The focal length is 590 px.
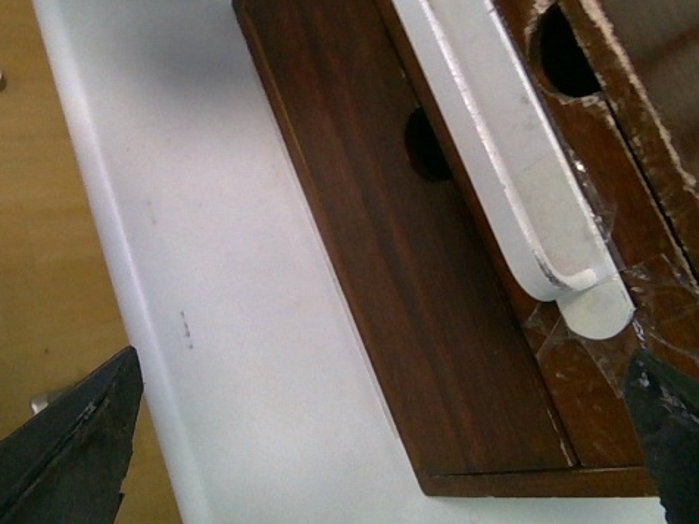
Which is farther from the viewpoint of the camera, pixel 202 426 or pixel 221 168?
pixel 221 168

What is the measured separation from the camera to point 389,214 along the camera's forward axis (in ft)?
1.05

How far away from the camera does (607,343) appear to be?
0.787 feet

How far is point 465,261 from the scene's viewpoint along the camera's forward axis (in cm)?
28.6

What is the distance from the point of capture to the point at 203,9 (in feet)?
1.27

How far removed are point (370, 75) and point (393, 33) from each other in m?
0.03

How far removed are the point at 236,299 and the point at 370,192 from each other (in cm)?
9.7

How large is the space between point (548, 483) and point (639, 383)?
20.1cm

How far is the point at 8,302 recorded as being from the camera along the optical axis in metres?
0.94

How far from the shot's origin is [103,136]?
1.043 ft

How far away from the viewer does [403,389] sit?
1.126 feet

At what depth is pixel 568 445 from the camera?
0.27 meters

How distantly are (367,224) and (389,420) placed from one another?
120 millimetres

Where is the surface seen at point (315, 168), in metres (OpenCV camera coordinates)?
(-0.021, -0.059, 0.365)

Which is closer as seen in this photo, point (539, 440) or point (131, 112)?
point (539, 440)

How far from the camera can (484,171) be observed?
224 millimetres

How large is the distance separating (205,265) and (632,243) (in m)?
0.21

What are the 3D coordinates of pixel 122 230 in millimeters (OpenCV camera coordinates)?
(-121, -17, 307)

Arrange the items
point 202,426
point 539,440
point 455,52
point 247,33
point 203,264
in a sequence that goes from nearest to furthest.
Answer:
point 455,52 → point 539,440 → point 202,426 → point 203,264 → point 247,33

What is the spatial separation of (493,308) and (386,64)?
0.13 metres

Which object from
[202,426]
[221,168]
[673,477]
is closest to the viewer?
[673,477]

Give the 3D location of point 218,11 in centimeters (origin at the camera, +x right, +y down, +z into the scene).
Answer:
(-9.1, -17.5, 39.4)

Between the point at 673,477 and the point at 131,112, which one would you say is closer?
the point at 673,477
